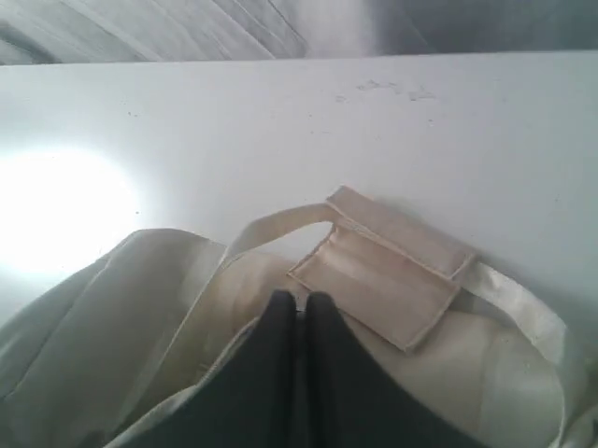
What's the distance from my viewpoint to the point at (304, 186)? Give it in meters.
0.393 meters
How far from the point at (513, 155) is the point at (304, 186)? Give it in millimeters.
163 millimeters
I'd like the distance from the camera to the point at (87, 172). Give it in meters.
0.610 meters
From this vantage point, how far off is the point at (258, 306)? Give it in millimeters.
320 millimeters
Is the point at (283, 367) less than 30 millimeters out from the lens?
no
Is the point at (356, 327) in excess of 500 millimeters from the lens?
no
